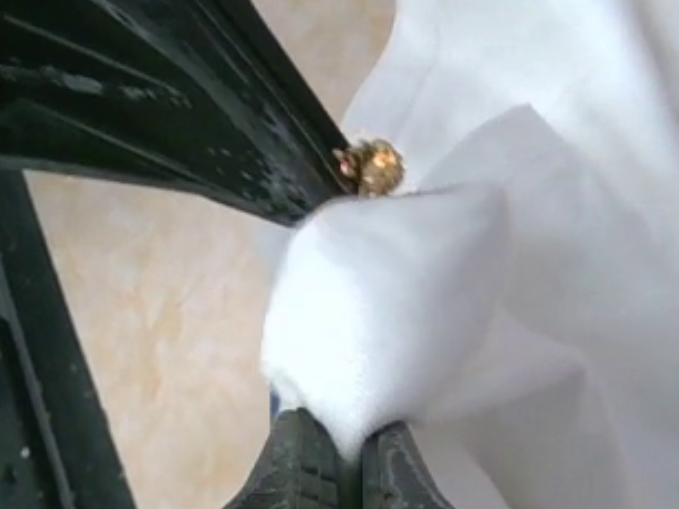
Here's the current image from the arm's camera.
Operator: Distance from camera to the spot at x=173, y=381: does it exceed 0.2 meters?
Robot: yes
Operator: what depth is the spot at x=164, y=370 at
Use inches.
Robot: 16.1 inches
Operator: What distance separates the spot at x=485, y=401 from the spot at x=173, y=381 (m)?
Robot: 0.265 meters
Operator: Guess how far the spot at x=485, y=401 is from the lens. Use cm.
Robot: 15.7 centimeters
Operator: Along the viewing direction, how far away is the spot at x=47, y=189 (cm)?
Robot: 49.3 centimeters
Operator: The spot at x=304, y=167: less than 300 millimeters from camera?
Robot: yes
